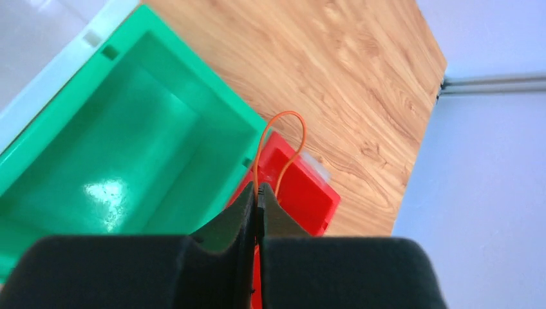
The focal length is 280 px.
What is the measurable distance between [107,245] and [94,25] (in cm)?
15.1

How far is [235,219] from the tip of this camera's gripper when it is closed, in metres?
0.058

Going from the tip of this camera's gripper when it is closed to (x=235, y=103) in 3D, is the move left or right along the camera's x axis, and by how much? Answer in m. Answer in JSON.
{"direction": "left", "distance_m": 0.019}

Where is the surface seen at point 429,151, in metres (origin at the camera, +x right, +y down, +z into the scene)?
(0.358, -0.003, 0.622)

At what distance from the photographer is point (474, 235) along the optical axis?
50.7cm

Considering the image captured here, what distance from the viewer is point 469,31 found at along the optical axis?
1.615 feet

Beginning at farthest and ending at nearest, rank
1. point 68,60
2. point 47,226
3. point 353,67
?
1. point 353,67
2. point 47,226
3. point 68,60

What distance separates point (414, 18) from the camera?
1.578 ft

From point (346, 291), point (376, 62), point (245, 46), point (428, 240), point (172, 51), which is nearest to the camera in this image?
point (346, 291)

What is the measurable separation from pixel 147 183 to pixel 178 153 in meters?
0.037

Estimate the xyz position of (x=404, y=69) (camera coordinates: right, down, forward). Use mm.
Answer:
(236, -146, 484)

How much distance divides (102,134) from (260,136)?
0.124 meters

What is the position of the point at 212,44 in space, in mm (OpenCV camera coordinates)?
(-55, -104, 264)

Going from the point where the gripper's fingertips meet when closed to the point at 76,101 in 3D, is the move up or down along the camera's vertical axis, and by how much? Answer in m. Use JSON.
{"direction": "up", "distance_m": 0.046}

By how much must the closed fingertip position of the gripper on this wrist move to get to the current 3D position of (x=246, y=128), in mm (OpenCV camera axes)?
(-13, -39, 69)

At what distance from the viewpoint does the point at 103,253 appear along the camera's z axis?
0.106 feet

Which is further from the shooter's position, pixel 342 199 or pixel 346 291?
pixel 342 199

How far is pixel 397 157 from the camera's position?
507 millimetres

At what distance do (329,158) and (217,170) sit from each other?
21.4 centimetres

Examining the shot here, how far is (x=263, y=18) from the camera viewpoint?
295 mm

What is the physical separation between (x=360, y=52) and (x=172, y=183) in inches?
12.51

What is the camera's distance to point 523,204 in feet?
1.564

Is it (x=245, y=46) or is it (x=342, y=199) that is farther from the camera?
(x=342, y=199)

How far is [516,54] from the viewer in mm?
499

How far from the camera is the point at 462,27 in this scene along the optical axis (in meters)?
0.488

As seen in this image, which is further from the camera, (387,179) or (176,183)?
(387,179)

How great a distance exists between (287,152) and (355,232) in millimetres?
284
